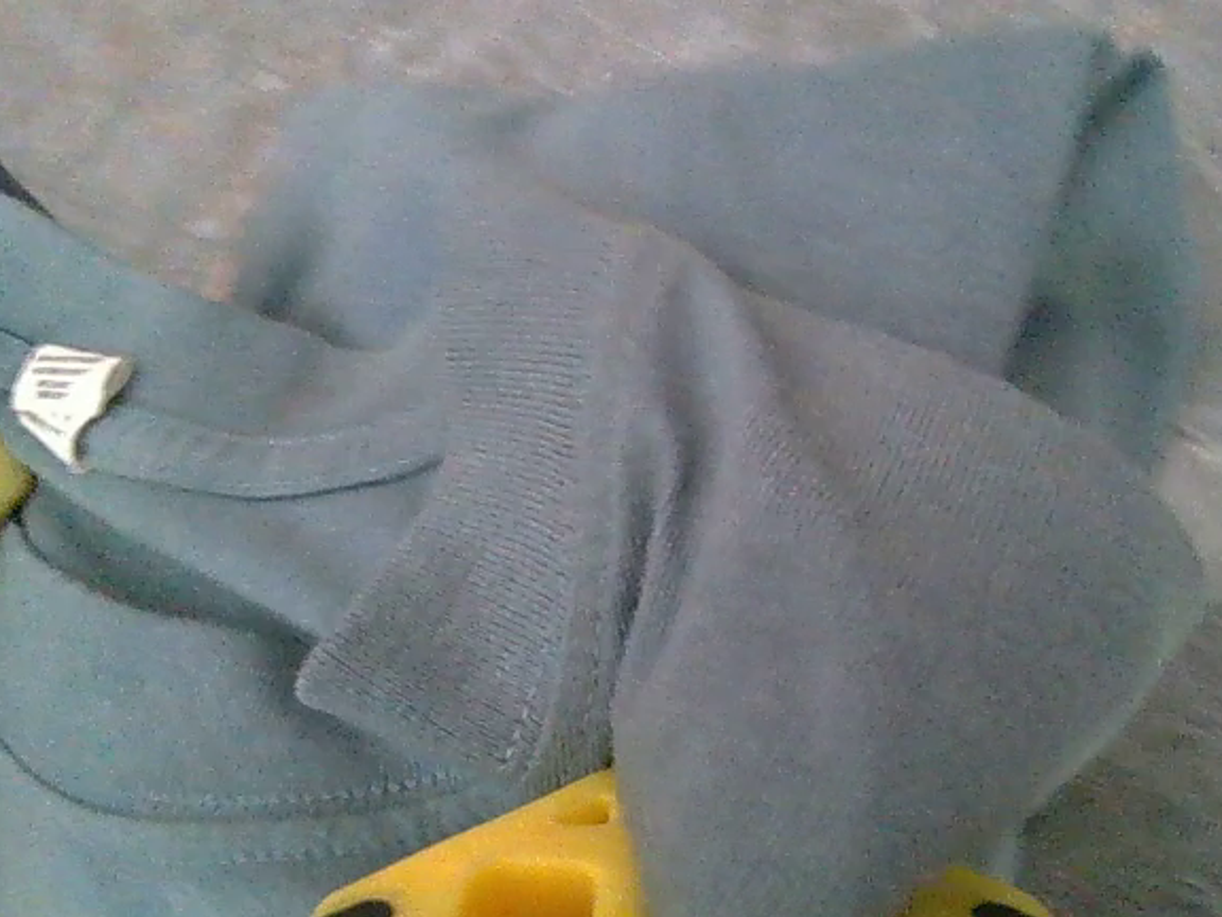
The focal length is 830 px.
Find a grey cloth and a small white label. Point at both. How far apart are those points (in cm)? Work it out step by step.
Grey cloth: pixel (690, 429), depth ≈ 9.1 cm
Small white label: pixel (64, 391), depth ≈ 13.6 cm
Gap across the image ≈ 10.4 cm
Depth gap = 13.6 − 9.1 = 4.5 cm
Straight-line distance = √(gap across the image² + depth gap²) = √(10.4² + 4.5²) = 11.3 cm
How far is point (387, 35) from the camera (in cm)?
22.4
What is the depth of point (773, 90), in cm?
14.2
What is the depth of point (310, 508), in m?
0.121
